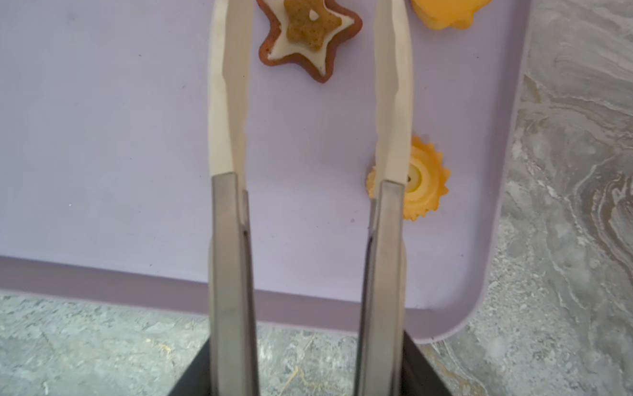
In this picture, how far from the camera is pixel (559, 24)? Around 0.170 m.
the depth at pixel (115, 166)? Around 0.159 m.
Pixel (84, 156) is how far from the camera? Depth: 0.157 m.
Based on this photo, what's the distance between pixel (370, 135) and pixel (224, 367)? 0.128 m or so.
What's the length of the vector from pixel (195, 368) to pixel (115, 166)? approx 0.129 m
